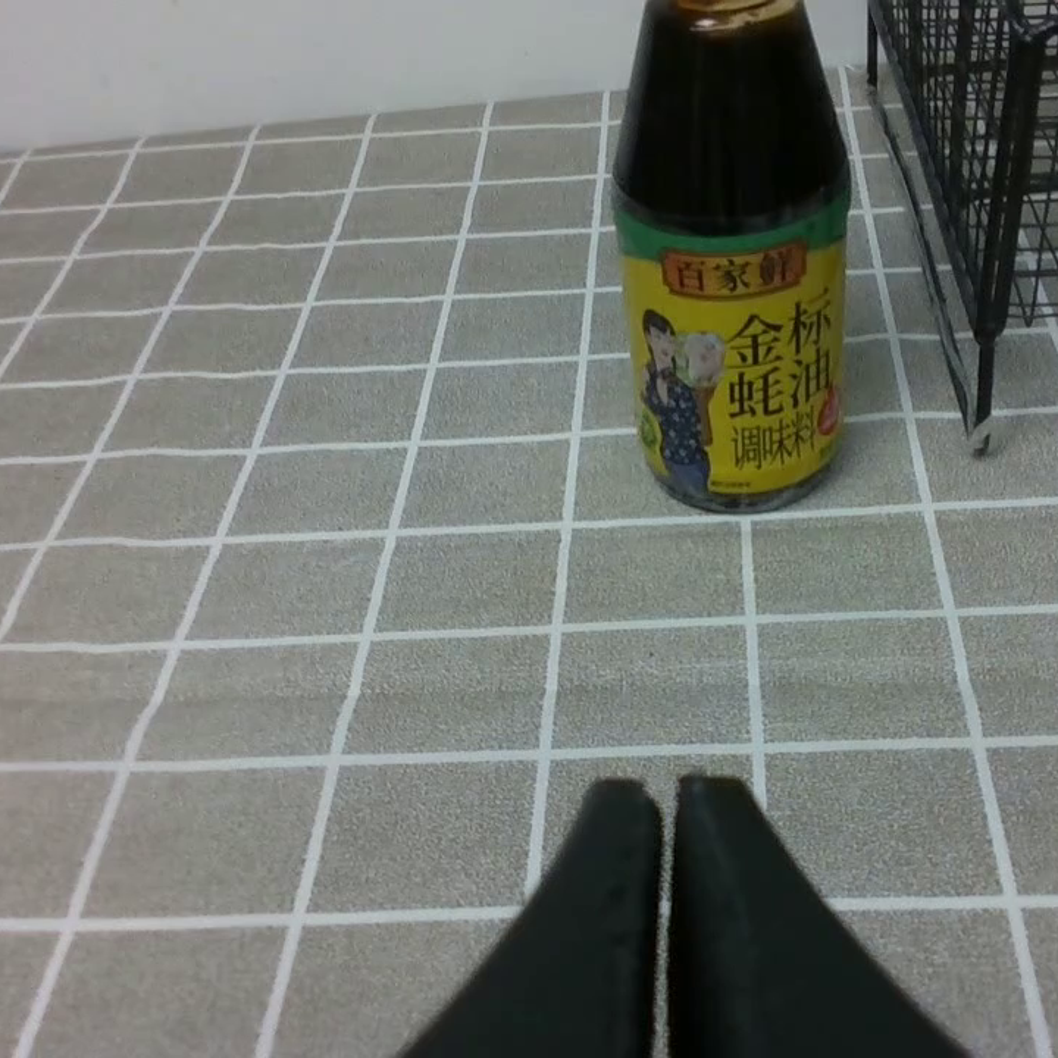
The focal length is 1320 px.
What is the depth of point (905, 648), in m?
0.323
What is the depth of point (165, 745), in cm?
31.9
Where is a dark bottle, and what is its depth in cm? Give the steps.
Location: (731, 149)
Edges: (623, 255), (844, 255)
Size in pixels = 844 - 623 = 221 px
Real size ~ 5.4 cm
Distance = focal length * real size / size in pixels = 1320 * 5.4 / 221 = 32.3 cm
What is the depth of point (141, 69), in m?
0.564
